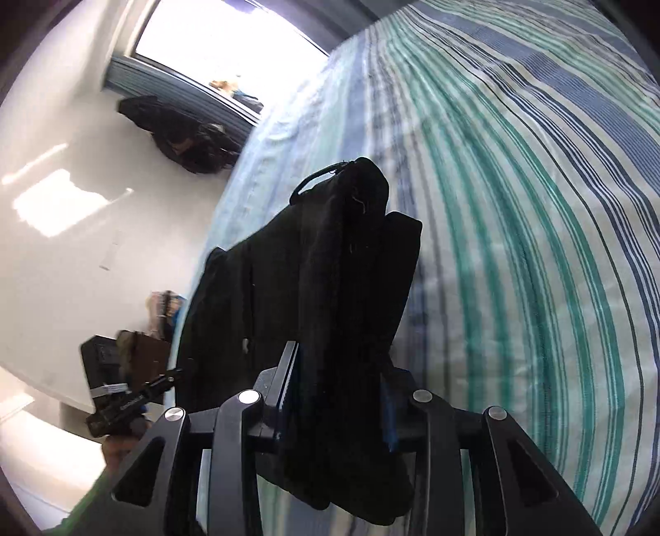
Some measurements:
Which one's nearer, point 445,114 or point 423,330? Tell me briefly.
Of point 445,114 and point 423,330, the camera is closer to point 423,330.

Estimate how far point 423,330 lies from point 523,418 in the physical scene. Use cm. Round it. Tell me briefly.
Straight-line distance, point 523,418 to point 423,330: 9 cm.

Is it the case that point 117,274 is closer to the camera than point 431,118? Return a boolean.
False

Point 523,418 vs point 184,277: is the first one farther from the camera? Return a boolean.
False

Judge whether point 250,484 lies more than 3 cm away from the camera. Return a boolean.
True

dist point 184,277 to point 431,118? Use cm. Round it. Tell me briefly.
The distance from point 184,277 to point 431,118 is 210 cm.

